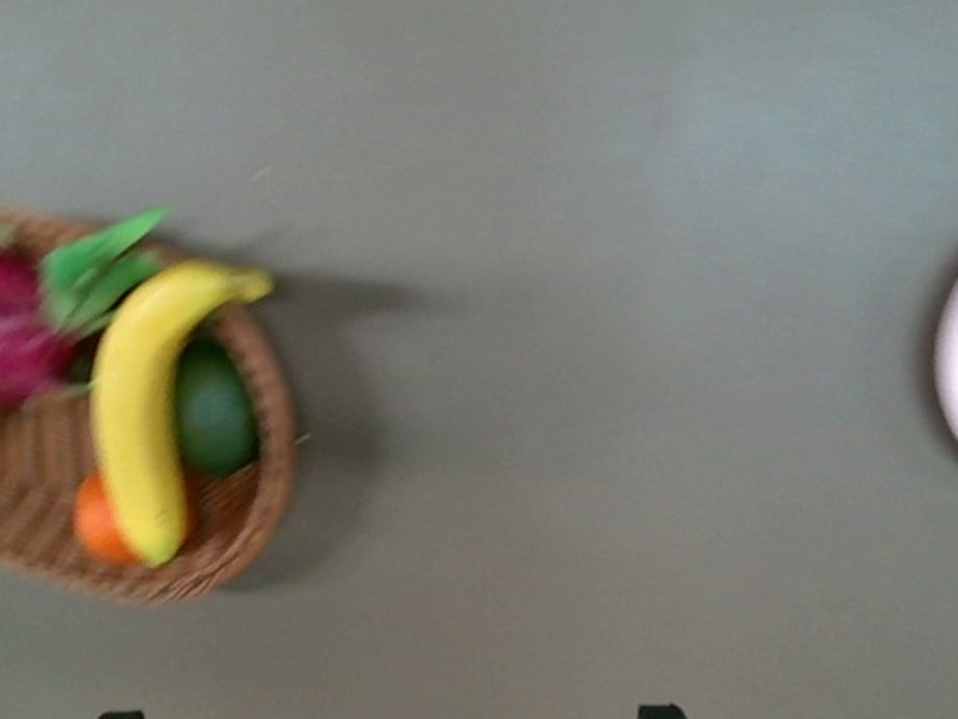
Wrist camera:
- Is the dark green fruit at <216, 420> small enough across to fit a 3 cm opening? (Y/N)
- N
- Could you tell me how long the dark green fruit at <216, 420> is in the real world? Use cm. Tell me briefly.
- Around 8.6 cm long.
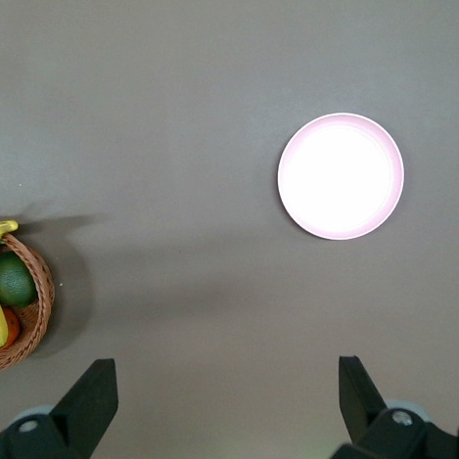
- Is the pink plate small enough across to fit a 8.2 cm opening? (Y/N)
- N
